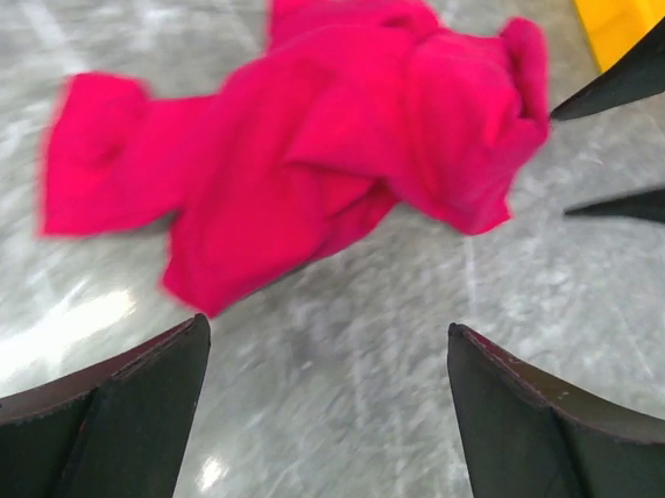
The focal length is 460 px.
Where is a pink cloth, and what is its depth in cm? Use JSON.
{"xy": [368, 108], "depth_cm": 25.3}
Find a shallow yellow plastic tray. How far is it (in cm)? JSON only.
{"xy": [617, 21], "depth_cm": 39.3}
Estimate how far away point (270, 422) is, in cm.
30.0
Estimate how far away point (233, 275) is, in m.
0.26
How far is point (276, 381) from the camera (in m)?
0.30
